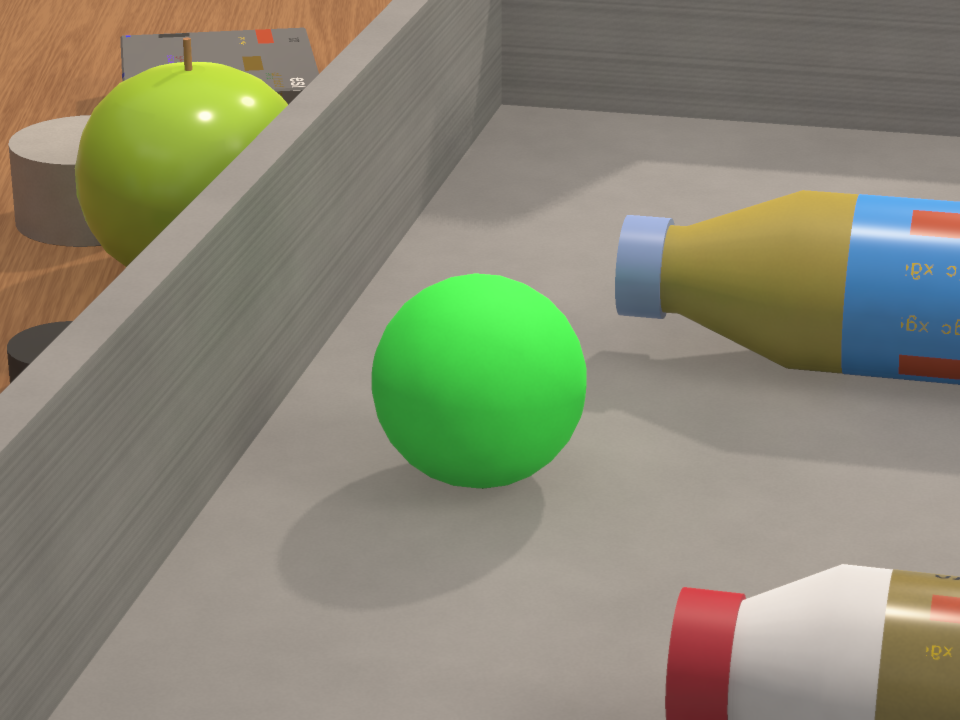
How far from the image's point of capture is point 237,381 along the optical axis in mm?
653

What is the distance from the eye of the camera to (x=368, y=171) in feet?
2.504

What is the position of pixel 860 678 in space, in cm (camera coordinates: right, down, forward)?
(7.7, 6.4, 48.8)

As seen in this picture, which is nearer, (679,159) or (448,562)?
(448,562)

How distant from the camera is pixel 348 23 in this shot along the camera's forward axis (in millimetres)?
1061

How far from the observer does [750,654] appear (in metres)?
0.501

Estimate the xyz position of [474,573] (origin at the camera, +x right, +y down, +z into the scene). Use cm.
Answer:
(-0.1, 5.3, 60.2)

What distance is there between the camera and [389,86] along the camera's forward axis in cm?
77.9

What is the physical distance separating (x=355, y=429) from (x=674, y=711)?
7.61 inches

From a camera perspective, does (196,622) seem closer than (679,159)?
Yes

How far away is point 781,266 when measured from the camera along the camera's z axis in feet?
2.246

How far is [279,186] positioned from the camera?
26.51 inches

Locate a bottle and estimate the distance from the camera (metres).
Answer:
[810,281], 0.682 metres

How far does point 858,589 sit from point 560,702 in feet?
0.271

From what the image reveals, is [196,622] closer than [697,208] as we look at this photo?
Yes

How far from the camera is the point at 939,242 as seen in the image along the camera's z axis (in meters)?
0.678

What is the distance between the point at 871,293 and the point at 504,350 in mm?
124

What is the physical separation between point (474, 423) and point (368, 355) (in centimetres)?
11.7
